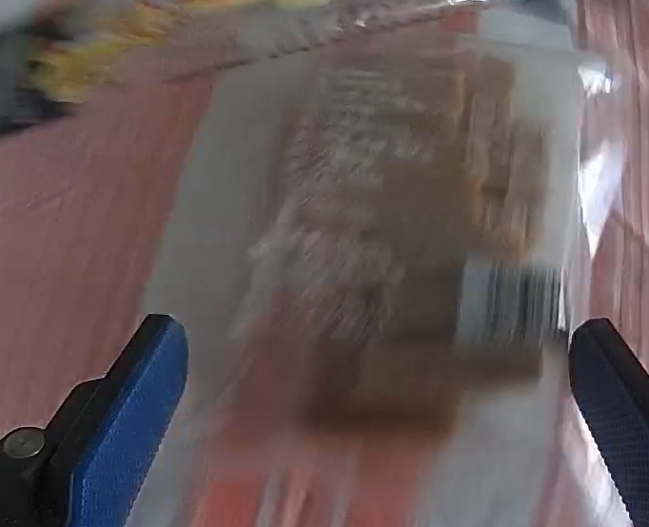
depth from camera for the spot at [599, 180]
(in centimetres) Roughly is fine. 14 centimetres
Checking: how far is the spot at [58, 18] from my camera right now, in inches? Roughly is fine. 5 inches
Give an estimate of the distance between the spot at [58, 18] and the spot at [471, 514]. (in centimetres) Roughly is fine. 16 centimetres
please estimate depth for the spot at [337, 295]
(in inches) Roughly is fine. 5 inches
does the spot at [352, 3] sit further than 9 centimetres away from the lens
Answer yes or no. yes
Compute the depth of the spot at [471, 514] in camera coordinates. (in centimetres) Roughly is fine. 12 centimetres
